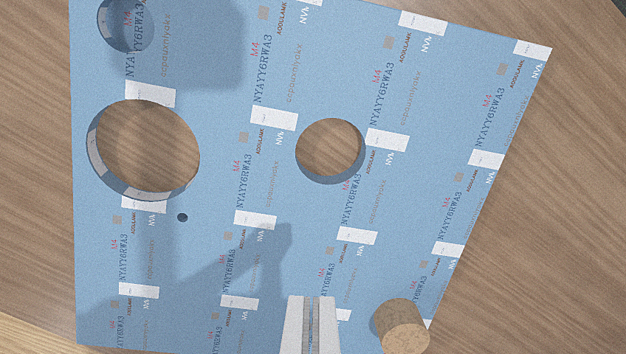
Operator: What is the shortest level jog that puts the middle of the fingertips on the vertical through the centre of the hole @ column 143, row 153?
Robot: approximately 7.6 centimeters
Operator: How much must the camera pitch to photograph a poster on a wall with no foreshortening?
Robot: approximately 66°
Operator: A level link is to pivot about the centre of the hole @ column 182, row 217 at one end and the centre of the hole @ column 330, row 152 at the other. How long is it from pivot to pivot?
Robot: approximately 7.7 centimeters
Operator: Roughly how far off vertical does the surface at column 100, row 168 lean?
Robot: approximately 0°
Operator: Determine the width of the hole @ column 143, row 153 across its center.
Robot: approximately 4.8 centimeters
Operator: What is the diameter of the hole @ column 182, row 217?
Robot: approximately 0.5 centimeters
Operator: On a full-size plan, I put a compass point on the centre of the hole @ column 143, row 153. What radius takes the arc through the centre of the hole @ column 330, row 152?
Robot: approximately 8.3 centimeters
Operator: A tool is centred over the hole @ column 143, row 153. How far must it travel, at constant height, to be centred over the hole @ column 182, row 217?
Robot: approximately 3.5 centimeters
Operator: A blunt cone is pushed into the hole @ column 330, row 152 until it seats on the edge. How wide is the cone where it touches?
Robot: approximately 3.3 centimeters
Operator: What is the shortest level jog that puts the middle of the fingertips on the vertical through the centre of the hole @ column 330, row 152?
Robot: approximately 3.2 centimeters
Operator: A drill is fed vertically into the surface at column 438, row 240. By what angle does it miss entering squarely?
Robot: approximately 0°
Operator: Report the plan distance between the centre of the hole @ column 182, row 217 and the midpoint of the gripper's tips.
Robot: approximately 5.7 centimeters
